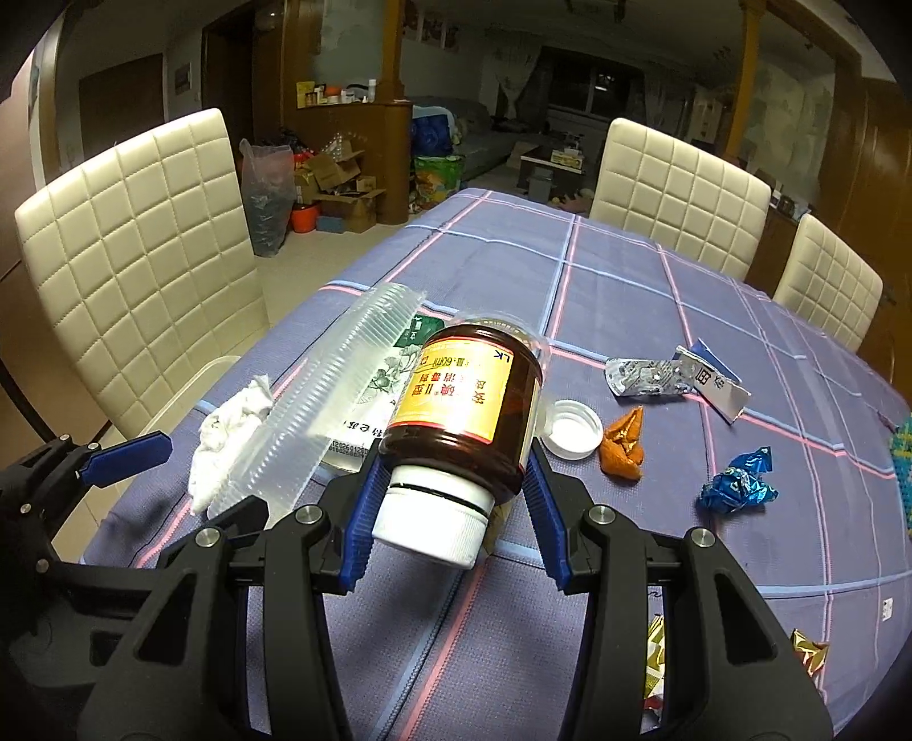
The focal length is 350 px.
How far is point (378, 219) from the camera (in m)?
2.268
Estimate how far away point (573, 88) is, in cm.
415.5
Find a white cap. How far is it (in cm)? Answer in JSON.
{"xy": [432, 511], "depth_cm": 8.1}
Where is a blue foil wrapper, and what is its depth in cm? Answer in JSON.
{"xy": [739, 487], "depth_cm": 15.6}
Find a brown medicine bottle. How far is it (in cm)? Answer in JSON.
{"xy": [454, 446], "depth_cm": 8.5}
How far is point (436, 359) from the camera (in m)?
0.102
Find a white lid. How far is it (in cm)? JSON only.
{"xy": [571, 436], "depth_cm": 21.0}
